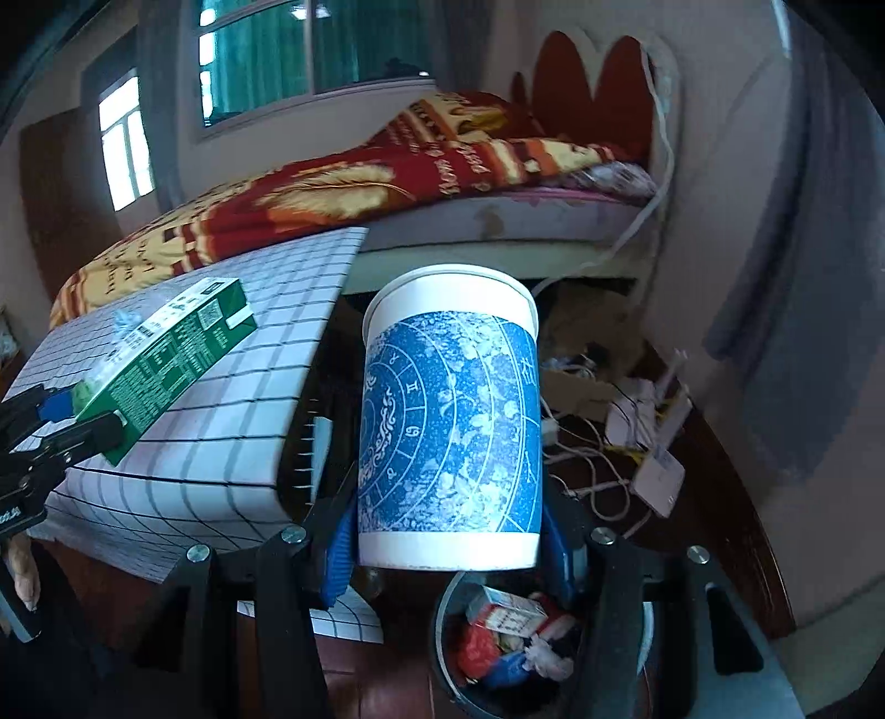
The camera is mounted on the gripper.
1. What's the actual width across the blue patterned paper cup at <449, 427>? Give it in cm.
5 centimetres
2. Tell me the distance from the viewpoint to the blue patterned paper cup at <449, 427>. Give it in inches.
3 inches
